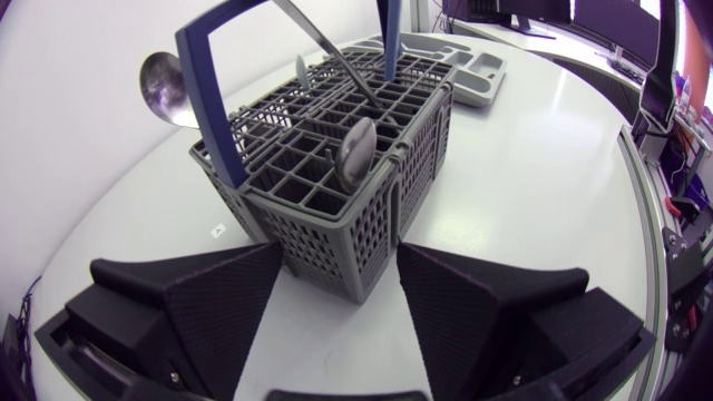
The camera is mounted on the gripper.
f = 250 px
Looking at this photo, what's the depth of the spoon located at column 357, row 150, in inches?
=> 4.3 inches
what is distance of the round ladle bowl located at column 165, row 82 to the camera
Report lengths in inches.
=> 5.1 inches
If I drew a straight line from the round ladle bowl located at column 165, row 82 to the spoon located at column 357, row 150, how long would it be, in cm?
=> 13.8 centimetres
